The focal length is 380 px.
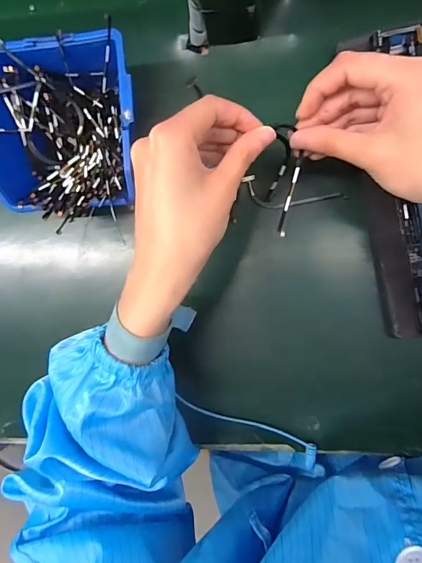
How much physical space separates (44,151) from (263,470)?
373 mm

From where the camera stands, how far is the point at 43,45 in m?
0.289

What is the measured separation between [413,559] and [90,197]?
31.0cm

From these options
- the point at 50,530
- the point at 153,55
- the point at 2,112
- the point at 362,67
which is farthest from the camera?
the point at 153,55

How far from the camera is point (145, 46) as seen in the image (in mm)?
336

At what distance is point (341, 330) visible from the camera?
331mm

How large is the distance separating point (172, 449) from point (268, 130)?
221 mm

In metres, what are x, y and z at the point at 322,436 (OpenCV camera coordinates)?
(0.095, 0.131, 0.324)

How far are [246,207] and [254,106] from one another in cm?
10.3

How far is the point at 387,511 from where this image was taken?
23.7cm

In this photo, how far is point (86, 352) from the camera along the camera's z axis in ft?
0.834

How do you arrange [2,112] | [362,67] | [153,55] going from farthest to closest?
[153,55] > [2,112] > [362,67]

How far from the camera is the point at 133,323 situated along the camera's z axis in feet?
0.755

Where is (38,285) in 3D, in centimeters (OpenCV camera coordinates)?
(-15.9, 0.4, 35.9)

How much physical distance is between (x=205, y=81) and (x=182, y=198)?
0.629 ft

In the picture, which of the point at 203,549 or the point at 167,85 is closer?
the point at 203,549

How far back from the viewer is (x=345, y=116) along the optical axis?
0.248 metres

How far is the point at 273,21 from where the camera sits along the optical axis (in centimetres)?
31.4

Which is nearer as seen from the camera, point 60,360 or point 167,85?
point 60,360

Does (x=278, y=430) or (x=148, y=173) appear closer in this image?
(x=148, y=173)

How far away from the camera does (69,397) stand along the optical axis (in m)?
0.242

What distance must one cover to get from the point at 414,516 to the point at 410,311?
0.462ft

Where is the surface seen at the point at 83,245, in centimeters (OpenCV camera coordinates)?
(-11.6, -3.3, 35.2)
